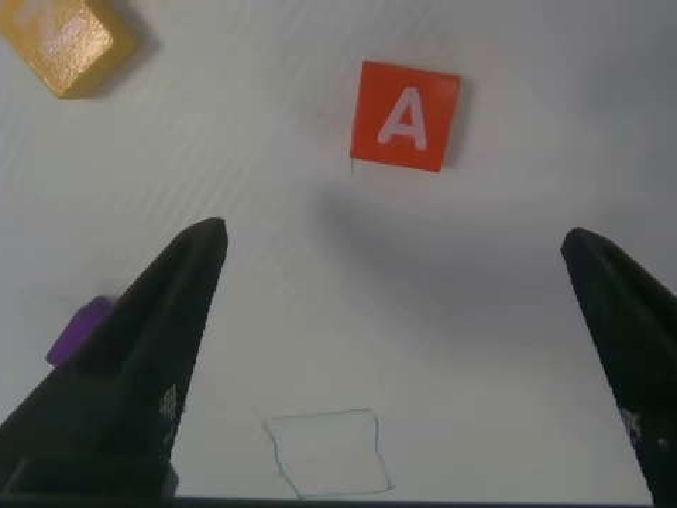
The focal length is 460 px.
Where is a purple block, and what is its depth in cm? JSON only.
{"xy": [85, 315], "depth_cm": 17.5}
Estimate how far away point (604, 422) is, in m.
0.194
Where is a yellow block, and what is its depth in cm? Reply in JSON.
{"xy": [69, 35], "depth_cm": 13.7}
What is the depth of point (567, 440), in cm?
19.8
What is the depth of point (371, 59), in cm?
15.1
